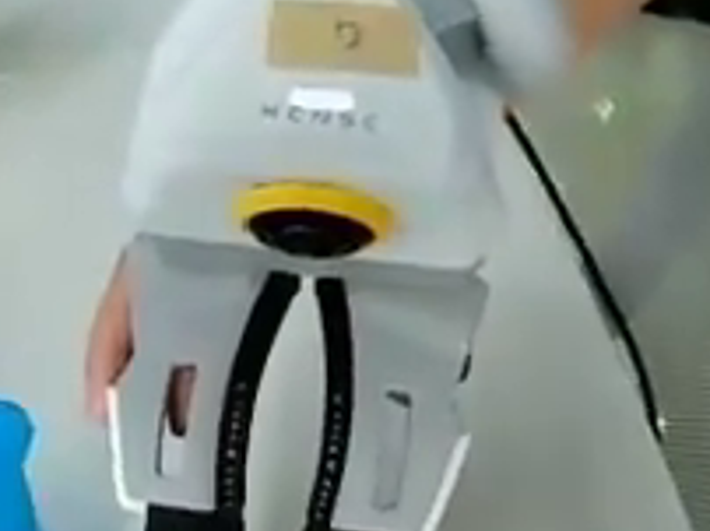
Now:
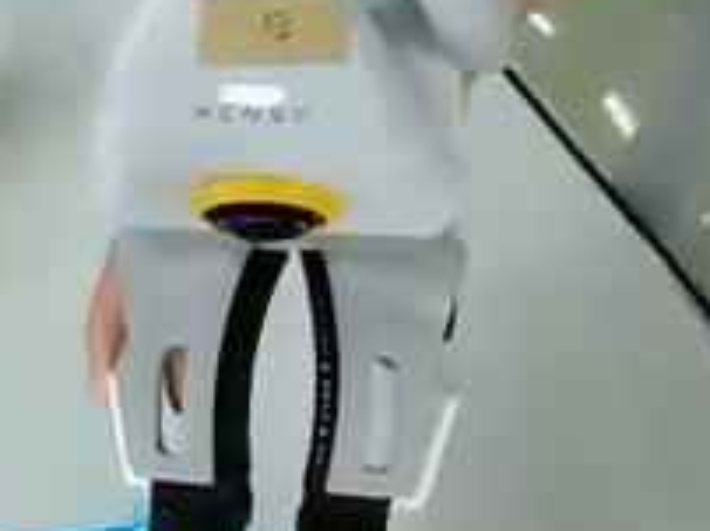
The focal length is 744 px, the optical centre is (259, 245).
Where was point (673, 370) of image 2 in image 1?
[596, 452]
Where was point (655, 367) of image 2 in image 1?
[577, 443]
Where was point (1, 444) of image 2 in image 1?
out of view
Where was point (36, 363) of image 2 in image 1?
out of view
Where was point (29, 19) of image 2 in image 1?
out of view
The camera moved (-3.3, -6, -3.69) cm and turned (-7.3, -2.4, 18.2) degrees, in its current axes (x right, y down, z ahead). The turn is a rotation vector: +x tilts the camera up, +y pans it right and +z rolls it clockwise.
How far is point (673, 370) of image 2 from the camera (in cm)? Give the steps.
Match in image 1: (596, 452)
Lens distortion: too large to triangulate
Estimated depth ≈ 31.7 cm
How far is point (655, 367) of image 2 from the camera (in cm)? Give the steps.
Match in image 1: (577, 443)
Lens distortion: too large to triangulate
Estimated depth ≈ 32.3 cm
